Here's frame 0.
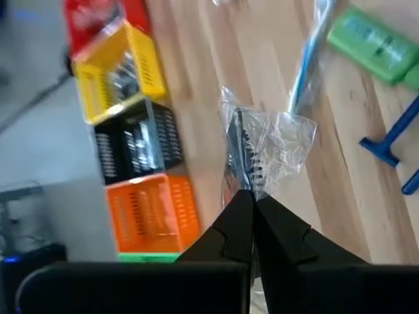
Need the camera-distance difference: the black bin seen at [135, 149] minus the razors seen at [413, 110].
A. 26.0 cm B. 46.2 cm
A
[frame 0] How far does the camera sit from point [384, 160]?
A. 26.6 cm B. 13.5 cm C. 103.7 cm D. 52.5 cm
A
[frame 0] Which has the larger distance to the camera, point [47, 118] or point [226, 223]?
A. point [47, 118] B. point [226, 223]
A
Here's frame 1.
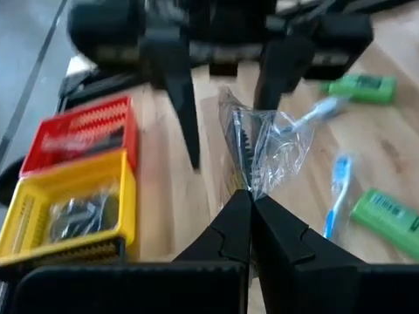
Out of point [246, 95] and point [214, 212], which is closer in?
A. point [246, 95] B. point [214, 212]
B
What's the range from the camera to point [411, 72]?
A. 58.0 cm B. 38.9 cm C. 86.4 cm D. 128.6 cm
B
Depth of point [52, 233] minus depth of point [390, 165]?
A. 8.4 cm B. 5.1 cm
B
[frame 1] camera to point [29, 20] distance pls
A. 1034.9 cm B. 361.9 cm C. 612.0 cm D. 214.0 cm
B
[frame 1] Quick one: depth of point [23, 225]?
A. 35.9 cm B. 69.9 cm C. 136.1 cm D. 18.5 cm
A
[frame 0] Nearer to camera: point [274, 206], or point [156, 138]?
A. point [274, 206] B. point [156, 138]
A
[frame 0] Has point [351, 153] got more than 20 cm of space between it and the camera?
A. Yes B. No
A
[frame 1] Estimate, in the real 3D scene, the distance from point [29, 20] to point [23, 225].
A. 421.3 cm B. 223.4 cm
A
